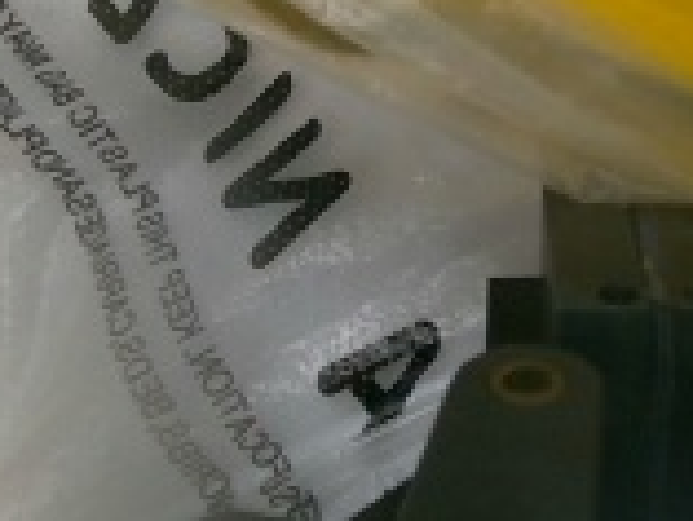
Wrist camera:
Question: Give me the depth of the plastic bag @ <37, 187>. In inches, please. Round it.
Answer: 5 inches

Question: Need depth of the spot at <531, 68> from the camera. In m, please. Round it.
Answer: 0.10 meters

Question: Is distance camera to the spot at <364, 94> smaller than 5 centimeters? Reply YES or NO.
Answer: NO

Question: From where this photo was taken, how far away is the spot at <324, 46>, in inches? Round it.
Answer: 4 inches

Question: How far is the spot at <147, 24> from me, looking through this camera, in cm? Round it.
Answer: 11 centimeters

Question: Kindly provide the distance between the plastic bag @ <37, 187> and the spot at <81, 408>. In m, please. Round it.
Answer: 0.03 meters

